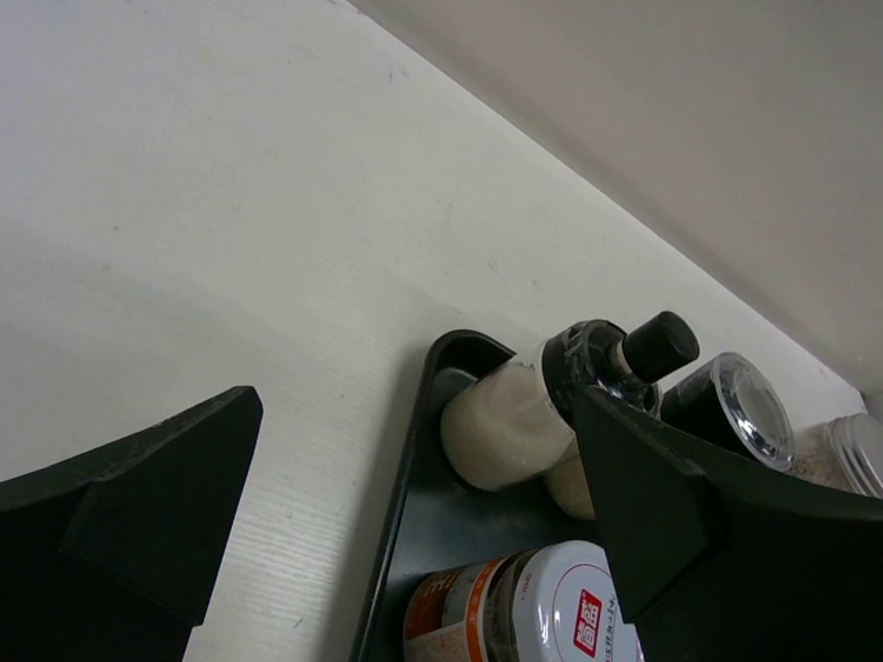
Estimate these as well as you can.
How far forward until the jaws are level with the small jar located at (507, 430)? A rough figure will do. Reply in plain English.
The approach-axis offset between the TCP and the small jar located at (507, 430) is 6 centimetres.
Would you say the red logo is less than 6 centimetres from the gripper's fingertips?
no
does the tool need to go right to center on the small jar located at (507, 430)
yes
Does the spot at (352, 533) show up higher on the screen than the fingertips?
No.
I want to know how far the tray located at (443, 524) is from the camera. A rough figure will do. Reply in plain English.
From the viewpoint of this photo, the tray is 29 centimetres away.
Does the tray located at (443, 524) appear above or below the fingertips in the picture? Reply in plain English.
The tray located at (443, 524) appears below the fingertips in the picture.
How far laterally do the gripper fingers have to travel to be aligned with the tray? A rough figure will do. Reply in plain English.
Measured sideways from the fingers, the position of the tray is 1 centimetre to the right.
